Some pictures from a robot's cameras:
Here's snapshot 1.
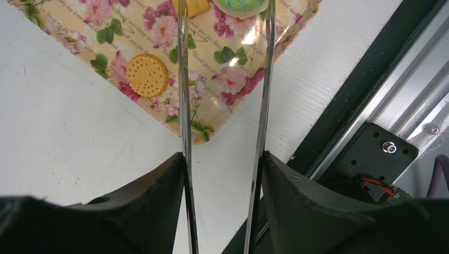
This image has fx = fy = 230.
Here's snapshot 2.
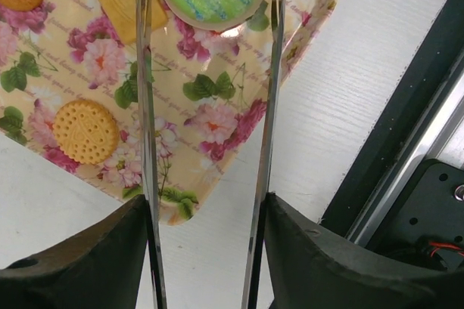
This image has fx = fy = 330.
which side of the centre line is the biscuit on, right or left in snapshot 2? Left.
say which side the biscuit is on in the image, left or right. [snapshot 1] Left.
